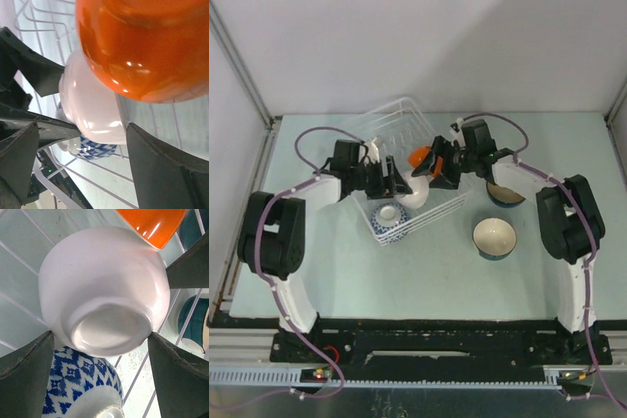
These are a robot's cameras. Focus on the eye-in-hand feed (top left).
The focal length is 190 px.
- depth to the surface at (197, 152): 202 millimetres.
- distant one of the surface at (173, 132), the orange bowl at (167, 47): The surface at (173, 132).
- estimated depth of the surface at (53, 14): 343 millimetres.
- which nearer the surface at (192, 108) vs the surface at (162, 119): The surface at (192, 108).
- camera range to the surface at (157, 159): 88 millimetres.
